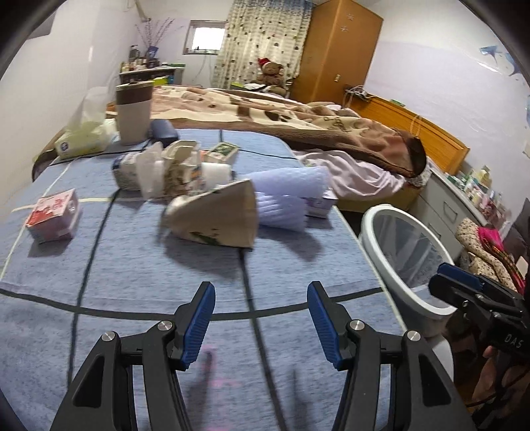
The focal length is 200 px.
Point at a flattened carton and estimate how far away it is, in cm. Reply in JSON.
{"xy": [218, 215], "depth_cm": 19.0}
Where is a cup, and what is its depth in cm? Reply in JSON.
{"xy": [133, 110], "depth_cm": 29.1}
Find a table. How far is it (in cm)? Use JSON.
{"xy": [139, 265], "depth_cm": 16.5}
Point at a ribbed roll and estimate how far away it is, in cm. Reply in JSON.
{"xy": [288, 198], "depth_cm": 22.6}
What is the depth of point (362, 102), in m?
1.558
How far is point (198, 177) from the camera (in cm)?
20.9
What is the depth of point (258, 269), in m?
0.196
